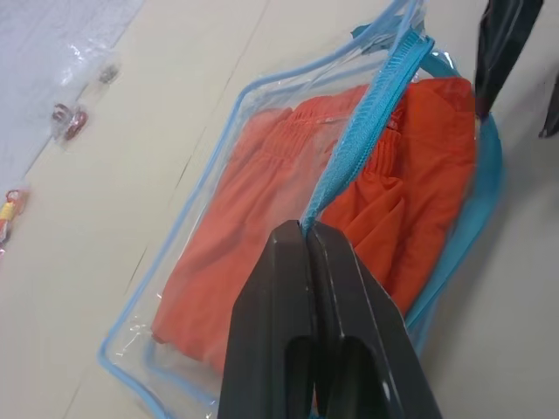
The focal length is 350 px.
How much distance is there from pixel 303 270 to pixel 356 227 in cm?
7.5

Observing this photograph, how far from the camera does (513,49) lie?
137 millimetres

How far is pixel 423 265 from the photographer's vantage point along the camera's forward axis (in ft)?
0.462

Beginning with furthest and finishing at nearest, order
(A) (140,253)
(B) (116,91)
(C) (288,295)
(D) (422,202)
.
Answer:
(B) (116,91)
(A) (140,253)
(D) (422,202)
(C) (288,295)

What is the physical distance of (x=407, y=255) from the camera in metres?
0.143

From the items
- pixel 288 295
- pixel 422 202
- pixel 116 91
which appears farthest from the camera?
pixel 116 91

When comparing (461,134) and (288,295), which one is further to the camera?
(461,134)

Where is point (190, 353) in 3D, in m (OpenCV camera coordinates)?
(-0.043, 0.070, 0.168)

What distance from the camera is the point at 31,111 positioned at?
18.09 inches

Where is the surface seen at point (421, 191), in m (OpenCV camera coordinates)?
(0.061, -0.008, 0.148)

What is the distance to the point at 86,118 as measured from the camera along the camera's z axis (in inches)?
16.98

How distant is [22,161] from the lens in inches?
17.54

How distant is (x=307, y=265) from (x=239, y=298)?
0.015 meters

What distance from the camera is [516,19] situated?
0.131m

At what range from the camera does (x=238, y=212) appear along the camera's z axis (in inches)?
7.47

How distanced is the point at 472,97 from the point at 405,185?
54 mm

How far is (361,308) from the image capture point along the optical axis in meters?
0.062

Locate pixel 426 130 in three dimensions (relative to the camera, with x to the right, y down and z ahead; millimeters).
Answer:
(68, -37, 158)

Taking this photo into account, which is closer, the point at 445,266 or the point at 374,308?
the point at 374,308

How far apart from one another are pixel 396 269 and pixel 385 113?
68 millimetres

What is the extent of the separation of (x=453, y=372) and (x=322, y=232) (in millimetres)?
111

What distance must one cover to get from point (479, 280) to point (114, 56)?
0.502 meters

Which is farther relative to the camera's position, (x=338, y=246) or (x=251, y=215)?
(x=251, y=215)
